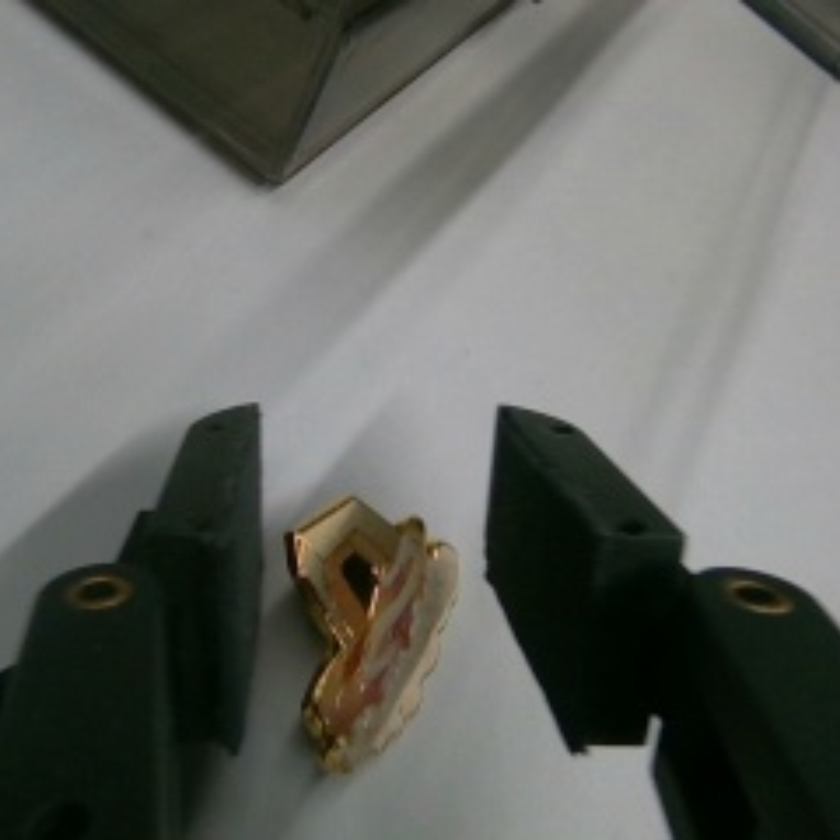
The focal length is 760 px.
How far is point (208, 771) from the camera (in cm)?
9.8
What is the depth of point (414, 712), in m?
0.112
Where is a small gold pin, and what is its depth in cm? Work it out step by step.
Location: (376, 572)
Edges: (368, 510), (389, 741)
Span in pixels = √((389 - 368)² + (741 - 510)²) = 232 px
Real span ≈ 3.3 cm
Distance = focal length · real span / span in pixels = 760 · 3.3 / 232 = 10.8 cm
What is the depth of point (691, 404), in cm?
16.9
